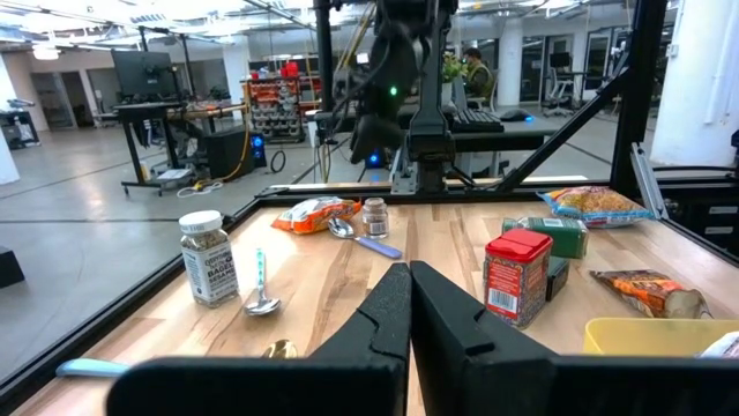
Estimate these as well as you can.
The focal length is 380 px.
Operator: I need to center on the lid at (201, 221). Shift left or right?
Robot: left
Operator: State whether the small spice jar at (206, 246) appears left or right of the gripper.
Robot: left
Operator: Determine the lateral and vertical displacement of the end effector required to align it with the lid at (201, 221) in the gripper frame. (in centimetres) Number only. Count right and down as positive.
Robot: (-20.6, 9.9)
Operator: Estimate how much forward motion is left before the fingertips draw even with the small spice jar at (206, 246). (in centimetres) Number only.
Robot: 29.0
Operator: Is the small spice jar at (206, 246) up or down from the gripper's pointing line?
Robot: down
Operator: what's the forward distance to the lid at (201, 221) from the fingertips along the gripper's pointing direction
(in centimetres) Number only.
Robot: 29.6
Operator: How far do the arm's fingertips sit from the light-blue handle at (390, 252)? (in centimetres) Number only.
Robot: 44.2
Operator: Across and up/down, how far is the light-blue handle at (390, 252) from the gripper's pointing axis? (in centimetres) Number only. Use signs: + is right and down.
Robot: (1.5, 18.8)
